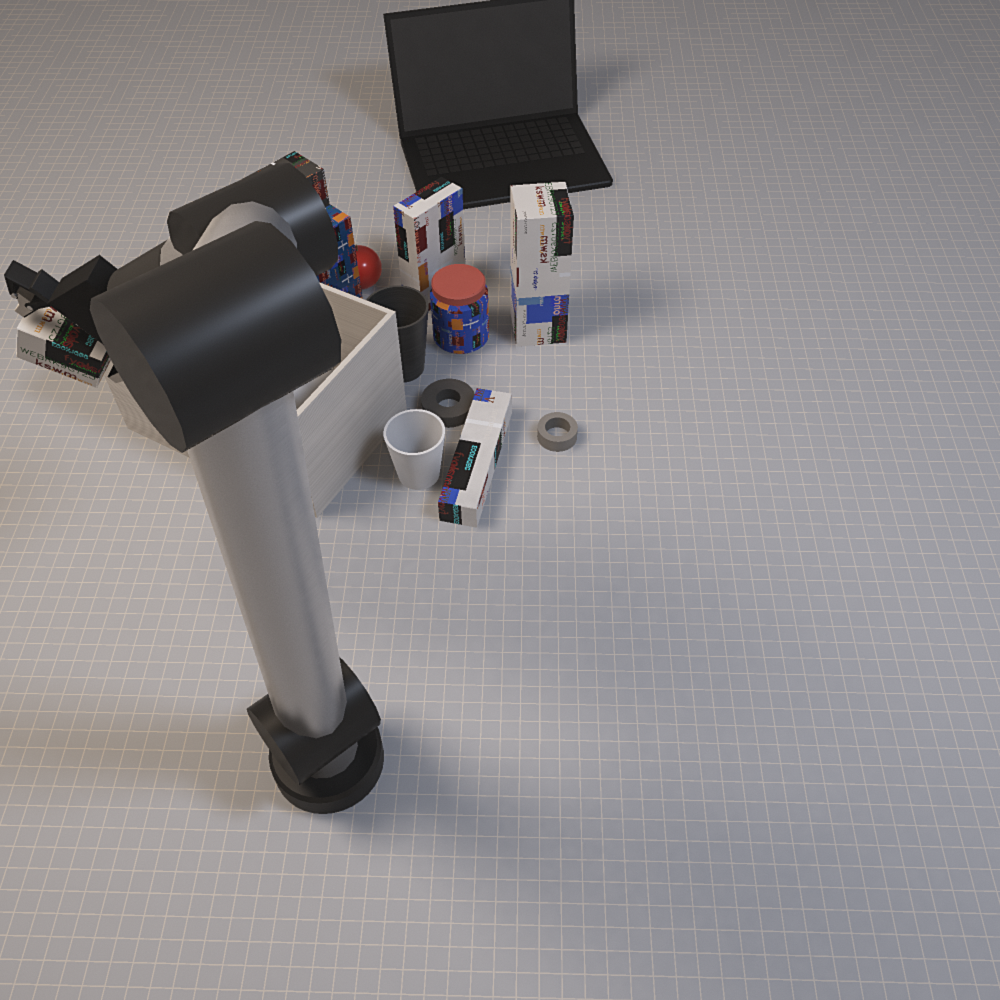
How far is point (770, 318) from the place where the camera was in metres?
1.420

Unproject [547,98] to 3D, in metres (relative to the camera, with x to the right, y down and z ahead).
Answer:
(0.080, -0.680, 1.705)

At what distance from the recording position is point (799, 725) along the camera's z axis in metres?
1.036

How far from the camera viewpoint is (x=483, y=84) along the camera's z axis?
1669 millimetres

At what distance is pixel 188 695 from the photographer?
106.2 cm

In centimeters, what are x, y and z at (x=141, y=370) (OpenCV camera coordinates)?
(-16.9, -6.1, 47.5)

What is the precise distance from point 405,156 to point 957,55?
1.053m

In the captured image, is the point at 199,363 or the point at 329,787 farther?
the point at 329,787

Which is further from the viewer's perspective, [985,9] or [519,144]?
[985,9]

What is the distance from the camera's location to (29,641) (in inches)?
43.49

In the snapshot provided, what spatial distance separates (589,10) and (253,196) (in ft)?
4.972

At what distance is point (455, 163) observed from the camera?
64.47 inches

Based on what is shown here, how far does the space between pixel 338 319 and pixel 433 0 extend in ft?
3.597

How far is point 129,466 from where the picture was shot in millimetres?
1259

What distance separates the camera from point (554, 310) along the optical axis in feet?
4.406

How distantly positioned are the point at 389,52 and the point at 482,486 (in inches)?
32.81

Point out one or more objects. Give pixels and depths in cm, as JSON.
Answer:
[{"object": "jar", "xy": [459, 308], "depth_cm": 131.2}, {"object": "cup", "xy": [416, 439], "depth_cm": 123.8}]
